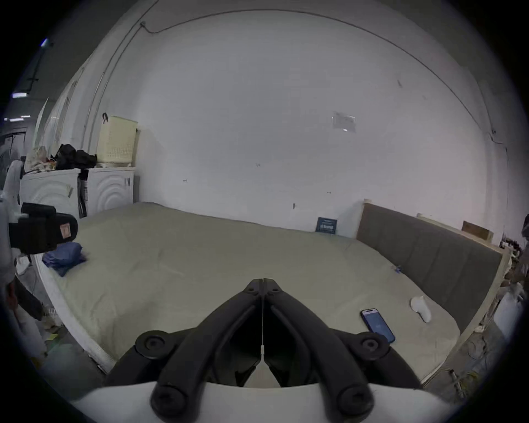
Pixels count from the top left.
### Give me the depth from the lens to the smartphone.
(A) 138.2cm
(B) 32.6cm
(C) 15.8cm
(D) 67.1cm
B

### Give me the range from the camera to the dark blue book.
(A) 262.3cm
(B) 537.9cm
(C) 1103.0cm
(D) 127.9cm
D

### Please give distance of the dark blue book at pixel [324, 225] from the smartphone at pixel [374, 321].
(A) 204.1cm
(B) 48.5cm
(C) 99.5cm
C

